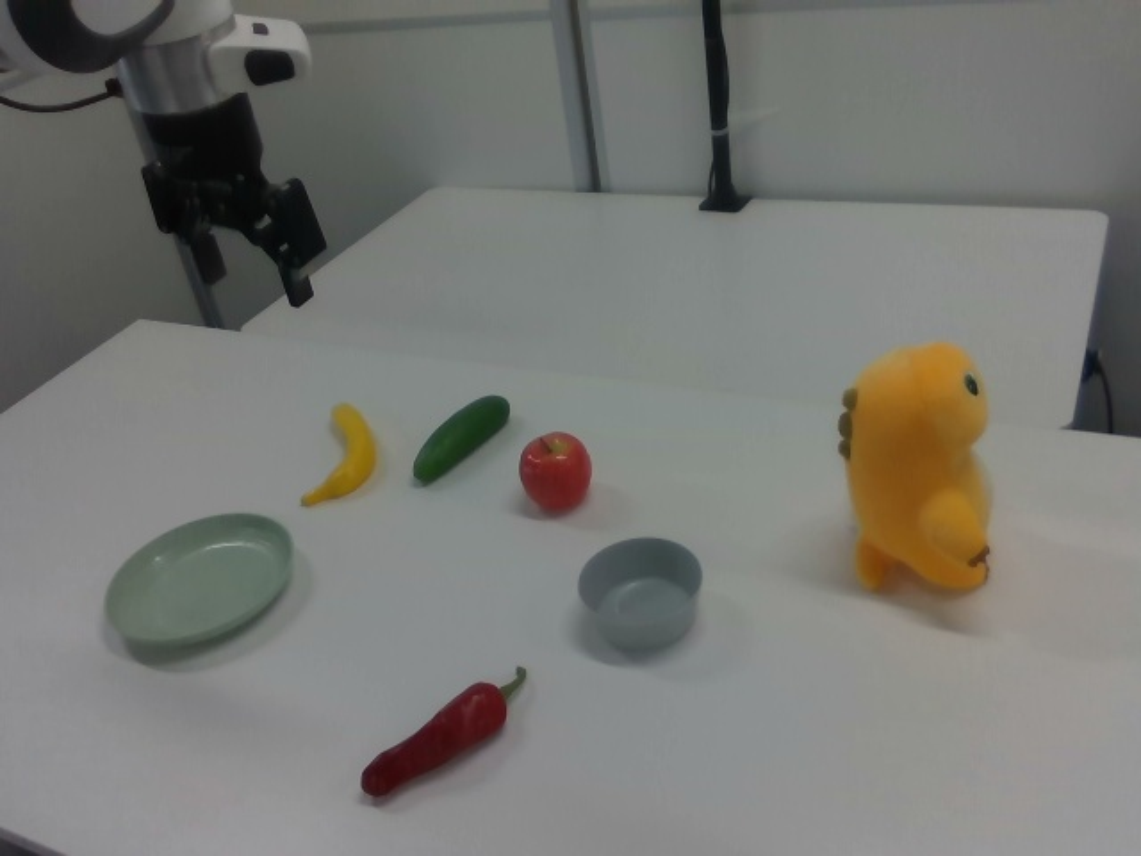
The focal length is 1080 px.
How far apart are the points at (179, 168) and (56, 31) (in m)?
0.16
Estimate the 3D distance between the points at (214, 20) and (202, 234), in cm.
19.9
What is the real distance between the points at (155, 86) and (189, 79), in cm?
2.3
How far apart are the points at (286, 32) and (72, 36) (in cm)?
17.1
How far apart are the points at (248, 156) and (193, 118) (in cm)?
4.5
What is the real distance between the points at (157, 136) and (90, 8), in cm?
14.8
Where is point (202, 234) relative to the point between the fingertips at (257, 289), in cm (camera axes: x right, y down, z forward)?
-4.2, -4.4, -0.7
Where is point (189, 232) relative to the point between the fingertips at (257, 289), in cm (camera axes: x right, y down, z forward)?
-4.7, -4.2, -2.4
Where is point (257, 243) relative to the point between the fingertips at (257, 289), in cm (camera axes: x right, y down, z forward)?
1.9, -2.7, -6.5
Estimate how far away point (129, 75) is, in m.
0.73
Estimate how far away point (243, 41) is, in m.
0.73
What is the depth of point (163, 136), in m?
0.76
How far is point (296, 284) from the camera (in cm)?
83.9
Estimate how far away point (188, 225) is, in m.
0.84
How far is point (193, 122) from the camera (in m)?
0.75
